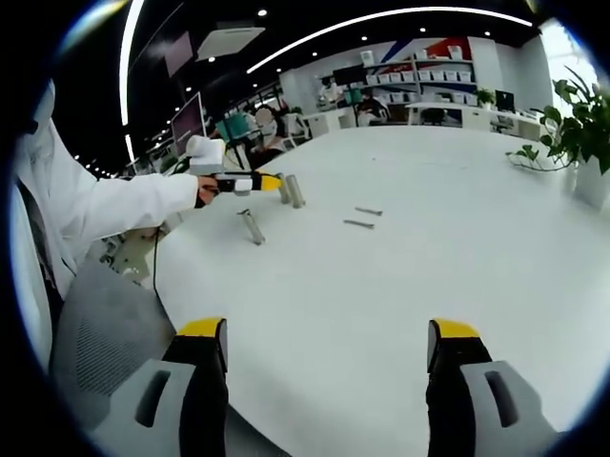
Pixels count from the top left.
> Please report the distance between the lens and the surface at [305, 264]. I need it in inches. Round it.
11 in.
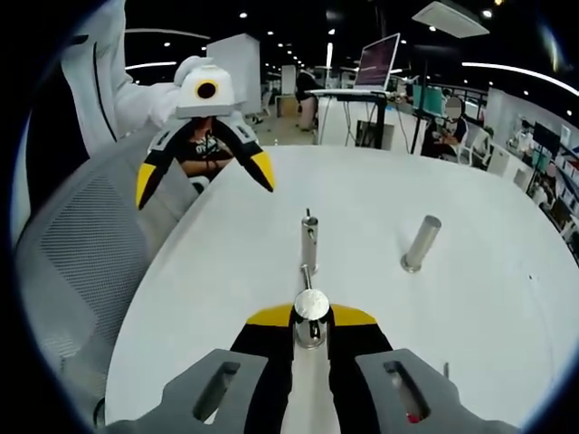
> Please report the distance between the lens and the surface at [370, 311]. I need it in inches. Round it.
6 in.
